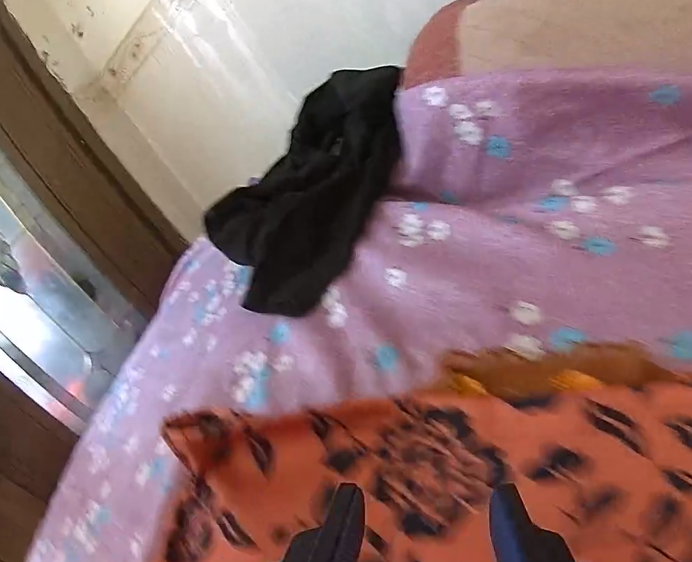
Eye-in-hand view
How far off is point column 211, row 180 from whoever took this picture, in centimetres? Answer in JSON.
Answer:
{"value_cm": 112.0}
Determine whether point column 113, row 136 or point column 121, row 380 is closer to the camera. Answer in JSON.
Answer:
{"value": "point column 121, row 380"}
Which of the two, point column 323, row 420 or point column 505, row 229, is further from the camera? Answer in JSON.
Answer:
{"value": "point column 505, row 229"}
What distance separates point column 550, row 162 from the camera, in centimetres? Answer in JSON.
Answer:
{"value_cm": 35.9}
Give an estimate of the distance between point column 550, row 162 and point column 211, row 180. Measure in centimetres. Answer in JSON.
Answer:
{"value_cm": 95.5}
